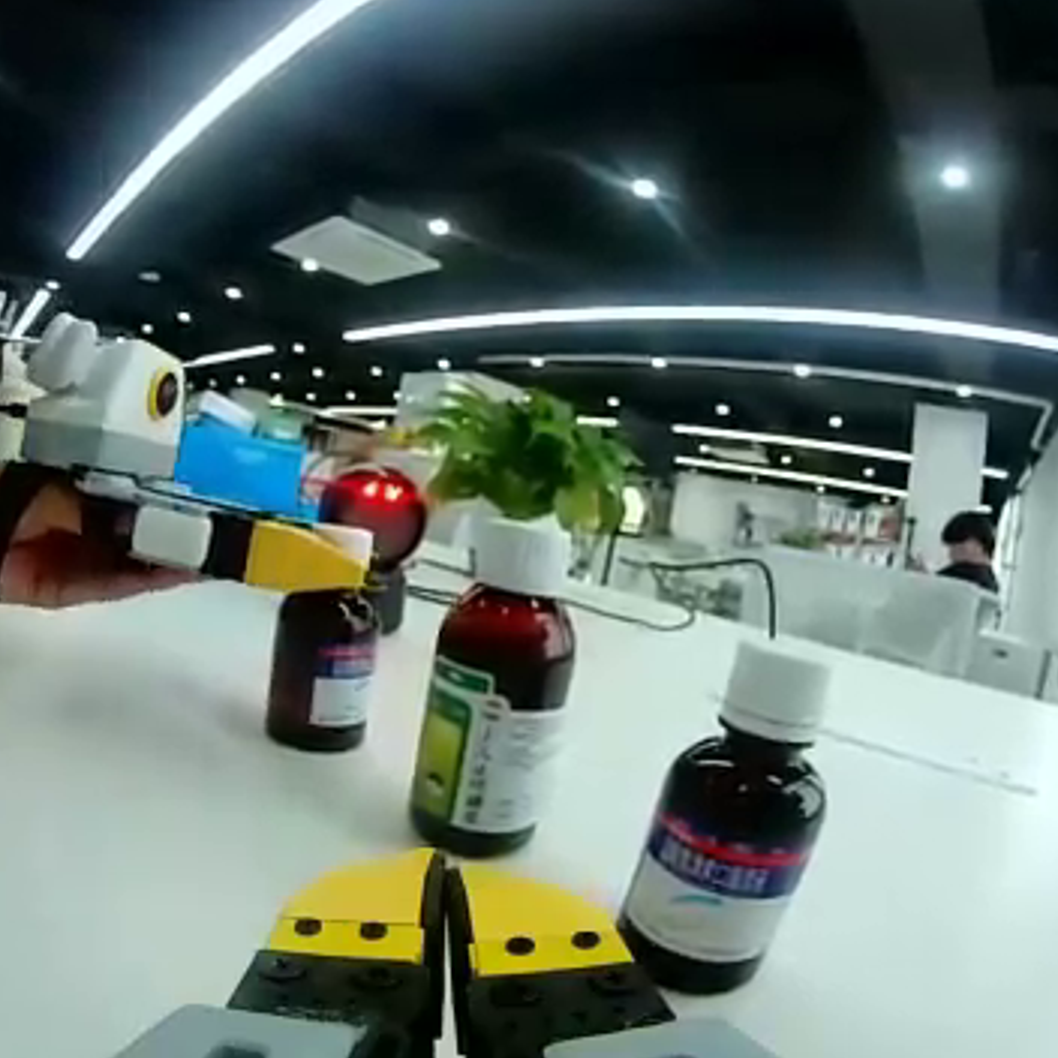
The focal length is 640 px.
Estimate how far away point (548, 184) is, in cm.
306.1
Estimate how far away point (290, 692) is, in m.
0.269
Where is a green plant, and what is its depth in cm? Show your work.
Location: (521, 458)
Edges: (423, 427), (623, 481)
Apparent size = sqrt((623 - 423)**2 + (481 - 427)**2) = 207 px
True size ~ 32.1 cm
Depth = focal length * true size / apparent size = 640 * 32.1 / 207 = 99.2 cm
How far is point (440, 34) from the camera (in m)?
2.040
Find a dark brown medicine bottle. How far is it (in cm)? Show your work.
Location: (503, 662)
Edges: (434, 676), (567, 700)
Apparent size = sqrt((567 - 434)**2 + (700 - 676)**2) = 135 px
True size ~ 4.4 cm
Depth = focal length * true size / apparent size = 640 * 4.4 / 135 = 20.9 cm
